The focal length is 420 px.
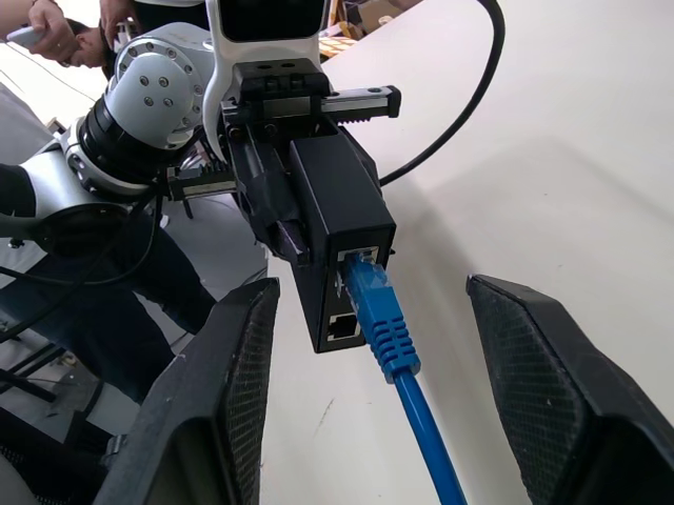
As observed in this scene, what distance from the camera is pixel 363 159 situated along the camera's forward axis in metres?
0.14

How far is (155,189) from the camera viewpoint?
0.29m

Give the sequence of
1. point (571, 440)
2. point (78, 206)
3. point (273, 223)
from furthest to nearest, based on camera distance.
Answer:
point (78, 206)
point (273, 223)
point (571, 440)

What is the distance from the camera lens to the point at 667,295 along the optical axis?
0.17 meters

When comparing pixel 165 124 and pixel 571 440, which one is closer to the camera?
pixel 571 440

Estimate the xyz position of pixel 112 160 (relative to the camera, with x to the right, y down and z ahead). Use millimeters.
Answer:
(-136, -57, 255)

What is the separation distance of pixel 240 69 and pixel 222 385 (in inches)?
5.31

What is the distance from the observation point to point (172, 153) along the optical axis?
26.2cm

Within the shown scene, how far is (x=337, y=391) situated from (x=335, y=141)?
0.468 ft

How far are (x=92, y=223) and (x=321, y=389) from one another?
0.19m

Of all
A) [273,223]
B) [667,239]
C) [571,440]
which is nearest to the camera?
[571,440]

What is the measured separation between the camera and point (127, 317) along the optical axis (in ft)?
2.59

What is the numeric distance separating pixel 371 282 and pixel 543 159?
0.693 ft

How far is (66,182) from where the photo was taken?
0.881 ft

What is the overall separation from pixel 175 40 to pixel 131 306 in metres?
0.69

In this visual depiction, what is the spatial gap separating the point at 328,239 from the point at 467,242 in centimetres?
16.5

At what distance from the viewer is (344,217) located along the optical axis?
4.25 inches

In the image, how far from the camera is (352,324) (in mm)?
129

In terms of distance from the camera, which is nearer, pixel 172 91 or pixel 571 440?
pixel 571 440

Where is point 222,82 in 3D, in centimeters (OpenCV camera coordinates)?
(-4.6, -7.2, 17.5)

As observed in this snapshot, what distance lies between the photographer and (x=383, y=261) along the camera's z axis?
11.4 cm

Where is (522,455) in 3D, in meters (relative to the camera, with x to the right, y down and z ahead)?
(0.035, 0.037, 0.075)

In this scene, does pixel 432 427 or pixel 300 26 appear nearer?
pixel 432 427
